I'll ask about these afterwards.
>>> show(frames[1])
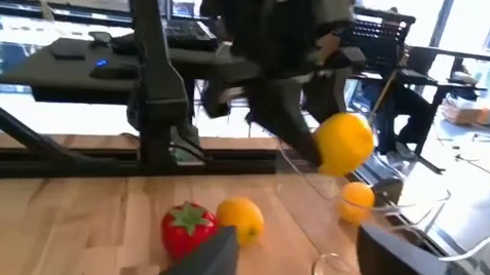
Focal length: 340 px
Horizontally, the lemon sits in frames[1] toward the right.
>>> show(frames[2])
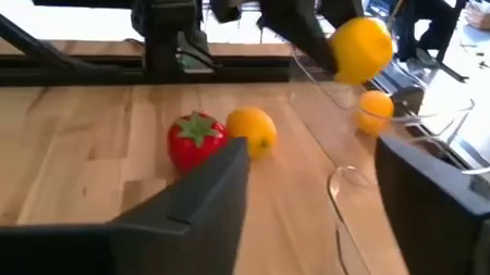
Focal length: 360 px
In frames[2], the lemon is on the right.
